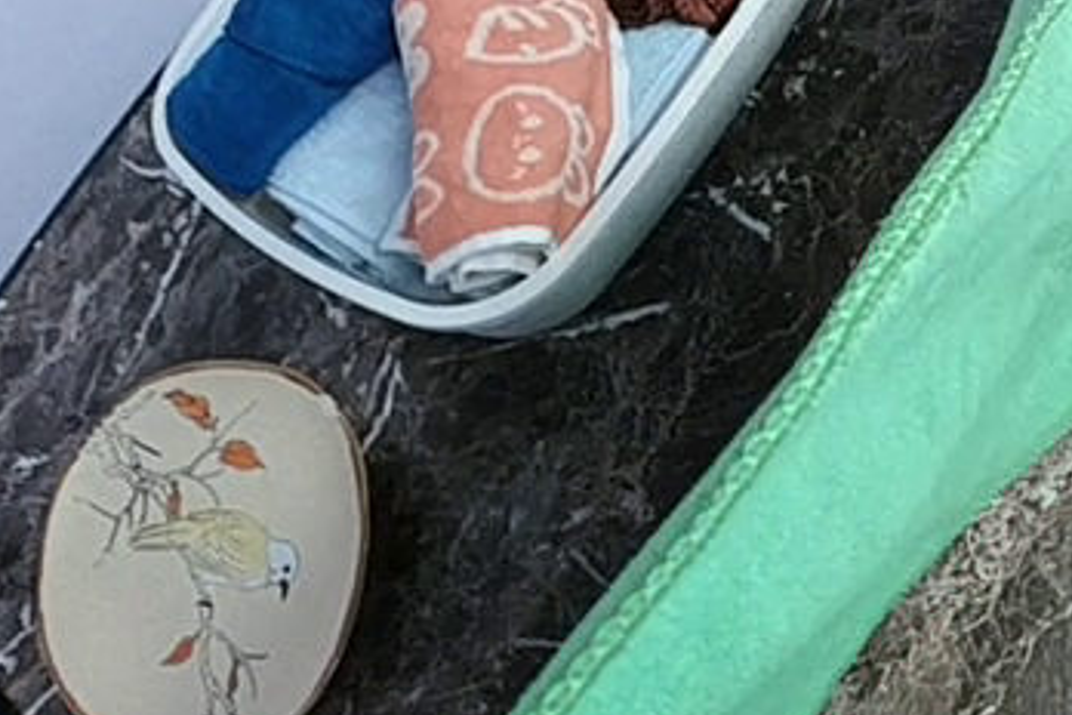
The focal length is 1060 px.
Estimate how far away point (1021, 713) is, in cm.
32.3
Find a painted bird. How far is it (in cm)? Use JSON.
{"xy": [232, 556], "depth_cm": 49.5}
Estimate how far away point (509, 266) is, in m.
0.391
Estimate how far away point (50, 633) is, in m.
0.512
